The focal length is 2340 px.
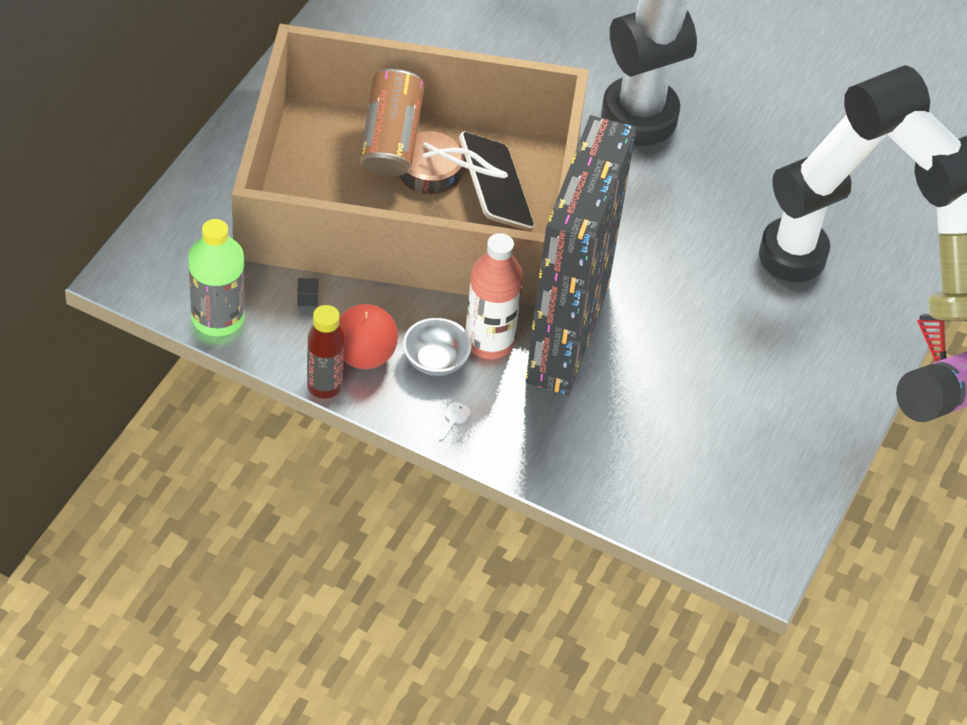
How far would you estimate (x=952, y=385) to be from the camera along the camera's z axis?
2.62 m

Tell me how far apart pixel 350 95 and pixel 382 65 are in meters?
0.07

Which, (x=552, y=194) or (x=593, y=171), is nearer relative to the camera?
(x=593, y=171)

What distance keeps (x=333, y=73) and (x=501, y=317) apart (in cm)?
46.6

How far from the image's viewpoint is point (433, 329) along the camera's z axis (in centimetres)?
283.4

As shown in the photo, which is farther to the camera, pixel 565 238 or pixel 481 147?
pixel 481 147

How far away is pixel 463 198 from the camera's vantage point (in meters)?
2.99

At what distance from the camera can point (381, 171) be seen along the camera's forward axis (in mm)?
2956

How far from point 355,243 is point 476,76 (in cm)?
30.7

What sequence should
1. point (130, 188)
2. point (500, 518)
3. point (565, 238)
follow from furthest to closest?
1. point (500, 518)
2. point (130, 188)
3. point (565, 238)

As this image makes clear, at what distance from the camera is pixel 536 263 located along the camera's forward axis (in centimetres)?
282.6

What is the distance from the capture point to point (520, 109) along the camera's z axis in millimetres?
3034

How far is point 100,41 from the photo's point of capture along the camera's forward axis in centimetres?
302.7

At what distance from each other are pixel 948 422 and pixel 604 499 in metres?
1.23

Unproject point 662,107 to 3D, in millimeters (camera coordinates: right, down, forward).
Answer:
(235, -334, 3062)

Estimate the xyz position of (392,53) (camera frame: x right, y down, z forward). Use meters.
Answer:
(-0.116, -0.395, 2.987)

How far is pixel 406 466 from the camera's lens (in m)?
3.66
